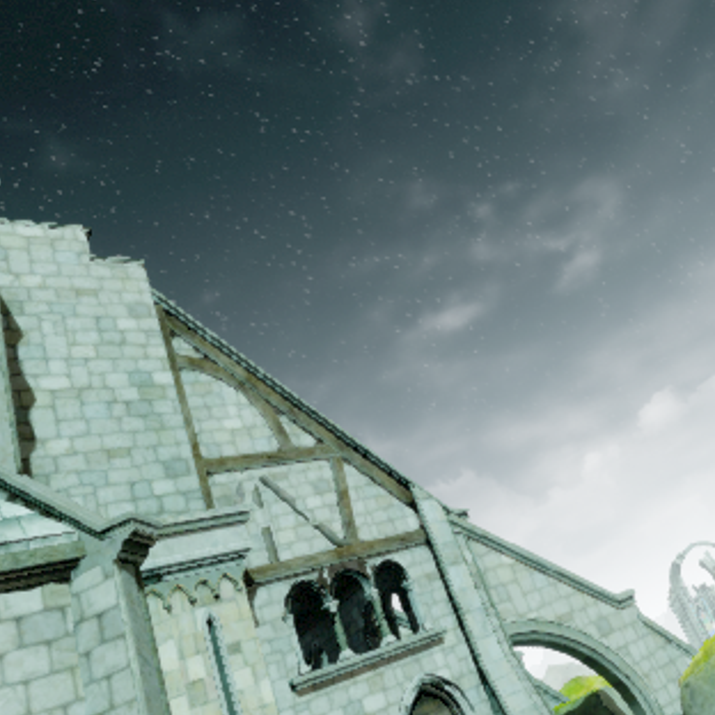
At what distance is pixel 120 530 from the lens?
894 centimetres

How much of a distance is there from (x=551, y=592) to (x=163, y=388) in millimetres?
9922

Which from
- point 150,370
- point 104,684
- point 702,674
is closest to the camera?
point 104,684

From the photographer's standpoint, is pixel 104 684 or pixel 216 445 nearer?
pixel 104 684

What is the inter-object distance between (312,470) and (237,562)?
11.2 ft

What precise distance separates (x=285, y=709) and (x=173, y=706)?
2.38 meters

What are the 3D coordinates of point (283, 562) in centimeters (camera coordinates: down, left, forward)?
(395, 130, 1479)

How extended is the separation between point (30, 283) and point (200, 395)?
3818 millimetres

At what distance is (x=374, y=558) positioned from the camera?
51.9ft

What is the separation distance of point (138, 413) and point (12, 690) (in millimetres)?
6978

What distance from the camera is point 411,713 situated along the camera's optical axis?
14.4 metres

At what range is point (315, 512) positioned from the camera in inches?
623

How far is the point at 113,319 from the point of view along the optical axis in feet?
51.3

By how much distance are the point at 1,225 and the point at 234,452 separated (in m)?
6.39

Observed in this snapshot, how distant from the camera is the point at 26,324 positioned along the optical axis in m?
14.8

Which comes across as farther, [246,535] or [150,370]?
[150,370]

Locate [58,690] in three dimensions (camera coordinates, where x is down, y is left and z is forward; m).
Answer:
(3.40, 2.95, 8.28)

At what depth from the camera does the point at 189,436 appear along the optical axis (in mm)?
15390

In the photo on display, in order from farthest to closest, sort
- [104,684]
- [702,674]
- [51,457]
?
1. [51,457]
2. [702,674]
3. [104,684]

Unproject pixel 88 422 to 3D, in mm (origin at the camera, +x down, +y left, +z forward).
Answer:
(1146, 4637, 14158)

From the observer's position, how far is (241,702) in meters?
12.1

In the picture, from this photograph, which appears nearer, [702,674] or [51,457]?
[702,674]

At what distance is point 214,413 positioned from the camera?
16148mm
